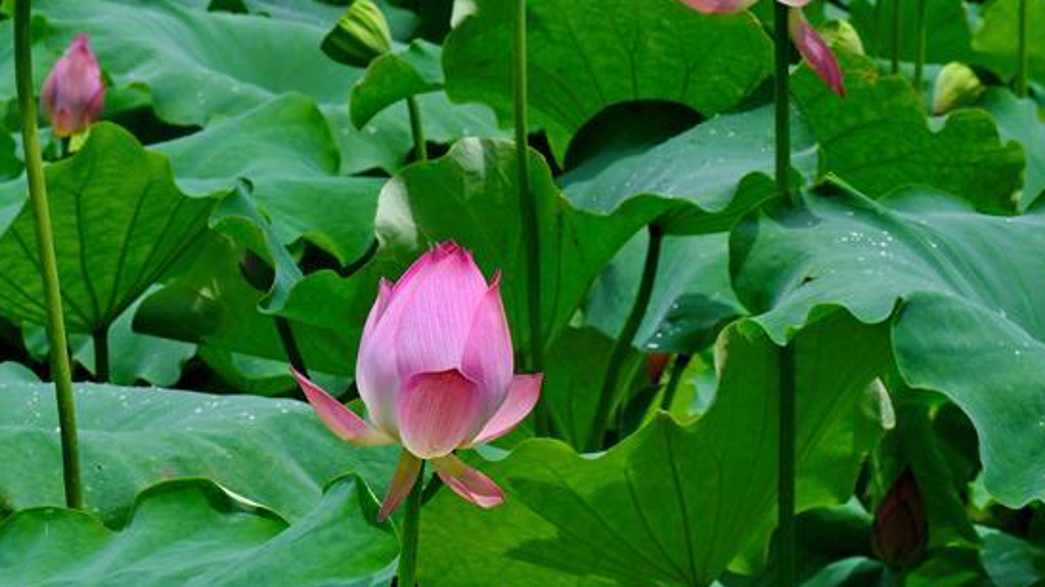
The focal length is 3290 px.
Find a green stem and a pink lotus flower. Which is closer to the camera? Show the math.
Green stem: at (44, 217), depth ≈ 218.7 cm
Pink lotus flower: at (433, 375), depth ≈ 193.1 cm
Comparison: 193.1 < 218.7
Answer: pink lotus flower
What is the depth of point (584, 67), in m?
2.939
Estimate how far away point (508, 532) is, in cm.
241.7
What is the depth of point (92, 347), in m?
2.986
